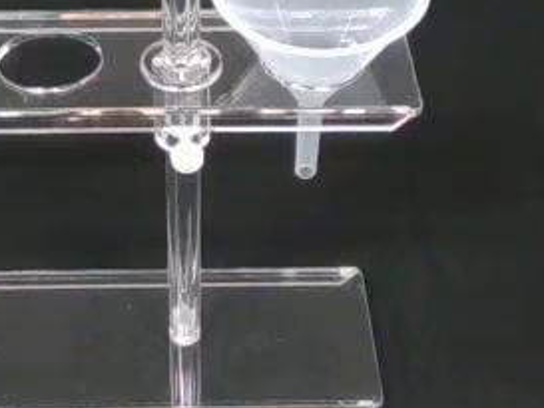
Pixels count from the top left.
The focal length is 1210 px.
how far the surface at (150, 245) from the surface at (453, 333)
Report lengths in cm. About 17.5 cm.
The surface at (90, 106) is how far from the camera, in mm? About 493 mm.
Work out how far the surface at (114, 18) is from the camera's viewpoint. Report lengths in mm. About 533 mm.
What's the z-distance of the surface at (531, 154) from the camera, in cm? About 77.2 cm.
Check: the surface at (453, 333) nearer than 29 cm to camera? No.
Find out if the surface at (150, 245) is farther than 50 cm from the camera Yes.
